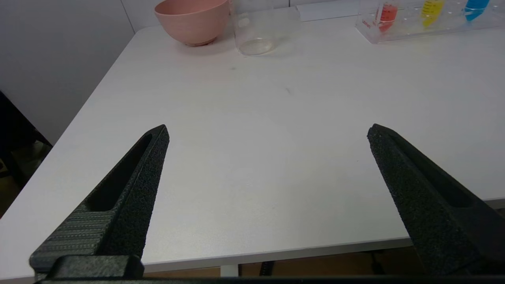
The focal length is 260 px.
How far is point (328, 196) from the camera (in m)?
0.24
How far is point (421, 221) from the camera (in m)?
0.08
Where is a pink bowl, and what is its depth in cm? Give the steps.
Location: (193, 19)
Edges: (160, 23), (227, 23)
Span in the image = 227 - 160 = 67 px
Physical span: about 12.4 cm
Distance from the camera = focal length * physical span / span in the image = 260 * 12.4 / 67 = 48.1 cm
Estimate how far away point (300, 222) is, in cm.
22.5
